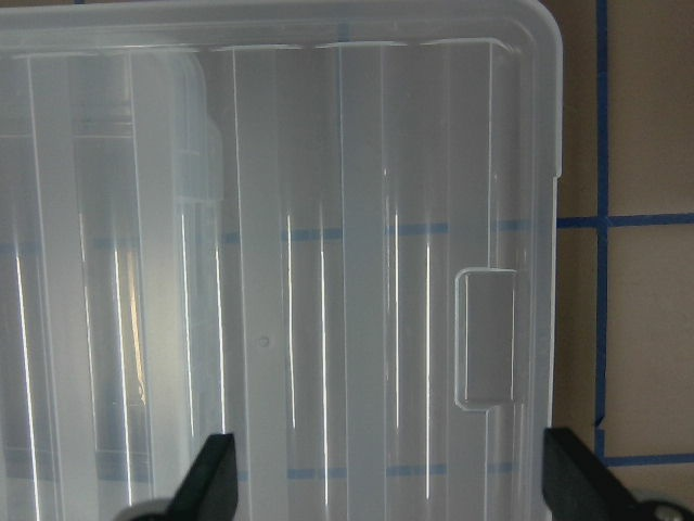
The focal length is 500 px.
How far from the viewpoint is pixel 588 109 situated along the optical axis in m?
0.465

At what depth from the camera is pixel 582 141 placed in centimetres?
46.8

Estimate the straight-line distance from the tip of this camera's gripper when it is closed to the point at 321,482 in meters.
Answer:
0.382

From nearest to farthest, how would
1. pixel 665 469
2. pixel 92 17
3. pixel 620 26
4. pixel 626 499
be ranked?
pixel 626 499, pixel 92 17, pixel 620 26, pixel 665 469

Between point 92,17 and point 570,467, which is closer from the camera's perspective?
point 570,467

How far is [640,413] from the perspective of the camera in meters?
0.495

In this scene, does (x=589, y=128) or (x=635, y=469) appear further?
(x=635, y=469)

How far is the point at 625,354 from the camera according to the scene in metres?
0.489

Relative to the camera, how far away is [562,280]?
18.98 inches

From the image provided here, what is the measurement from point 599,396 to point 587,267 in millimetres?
129

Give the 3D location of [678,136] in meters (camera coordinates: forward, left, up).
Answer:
(0.467, -0.306, 0.116)

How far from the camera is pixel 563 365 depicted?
490 millimetres

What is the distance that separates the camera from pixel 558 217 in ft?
1.562

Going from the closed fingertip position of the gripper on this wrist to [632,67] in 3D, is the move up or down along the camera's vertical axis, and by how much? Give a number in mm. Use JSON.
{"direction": "up", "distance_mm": 235}

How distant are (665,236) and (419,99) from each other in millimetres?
267

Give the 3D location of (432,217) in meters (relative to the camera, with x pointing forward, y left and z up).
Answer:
(0.477, -0.078, 0.041)

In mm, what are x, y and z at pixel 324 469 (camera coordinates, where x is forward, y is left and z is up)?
(502, 24, -208)

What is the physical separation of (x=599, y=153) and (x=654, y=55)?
0.329ft

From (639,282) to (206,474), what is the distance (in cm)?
47.7

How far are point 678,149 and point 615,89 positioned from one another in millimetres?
82

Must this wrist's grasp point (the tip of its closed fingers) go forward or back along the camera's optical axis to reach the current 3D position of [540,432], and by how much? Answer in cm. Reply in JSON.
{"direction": "forward", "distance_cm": 30.1}

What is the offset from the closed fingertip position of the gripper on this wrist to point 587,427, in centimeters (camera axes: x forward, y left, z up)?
(33.7, -22.3, -10.7)

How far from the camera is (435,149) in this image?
470 mm

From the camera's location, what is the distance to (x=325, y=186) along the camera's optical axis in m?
0.475

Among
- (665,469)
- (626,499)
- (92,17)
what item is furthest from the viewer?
(665,469)

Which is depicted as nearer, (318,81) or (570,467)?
(570,467)

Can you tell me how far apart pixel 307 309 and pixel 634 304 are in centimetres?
31.5
